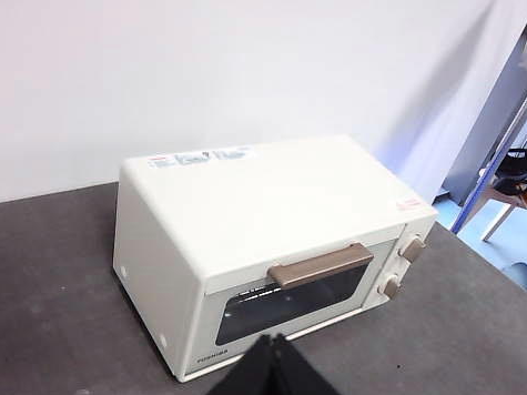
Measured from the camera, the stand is 1.197 m away.
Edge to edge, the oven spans 0.269 m.
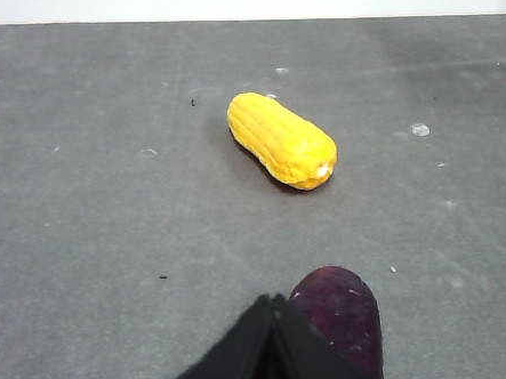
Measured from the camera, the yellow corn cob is 0.361 m away.
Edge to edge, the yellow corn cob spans 0.047 m.
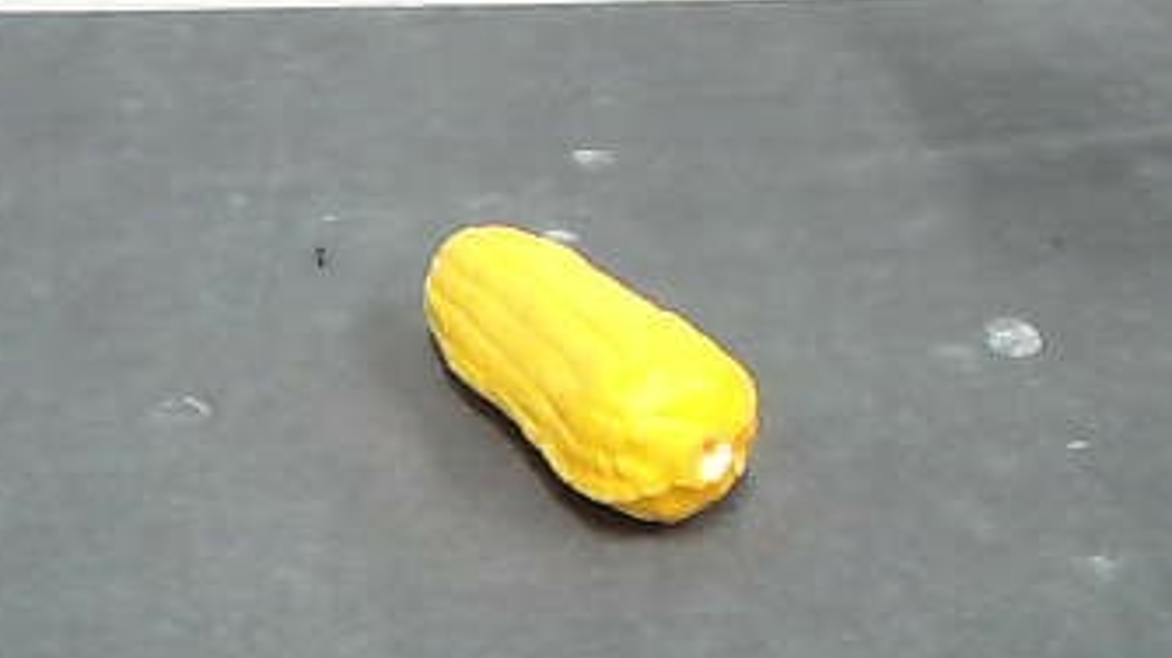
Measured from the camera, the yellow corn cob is 0.364 m away.
